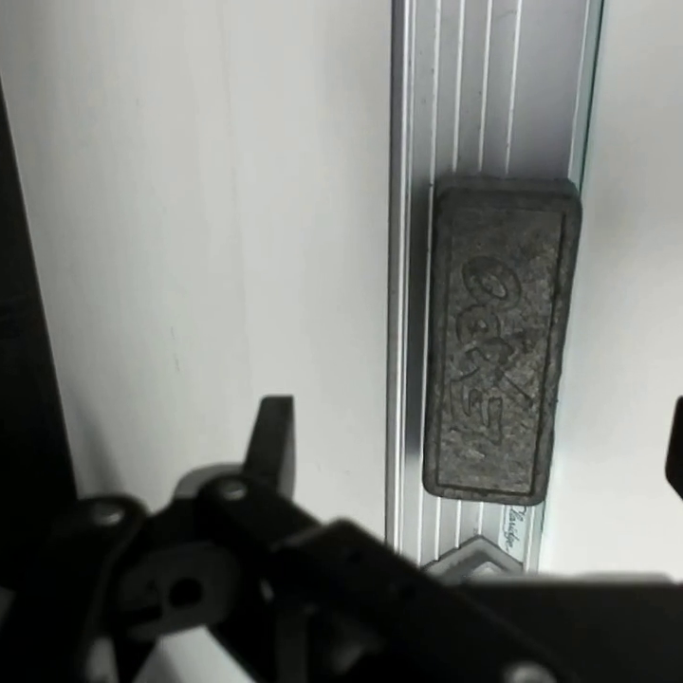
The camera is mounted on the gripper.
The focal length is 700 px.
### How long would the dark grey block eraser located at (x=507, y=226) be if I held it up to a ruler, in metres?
Probably 0.122 metres.

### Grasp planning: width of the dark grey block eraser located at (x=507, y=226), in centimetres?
Roughly 4.7 centimetres.

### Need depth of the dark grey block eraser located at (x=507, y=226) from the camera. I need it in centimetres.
About 23.5 centimetres from the camera.

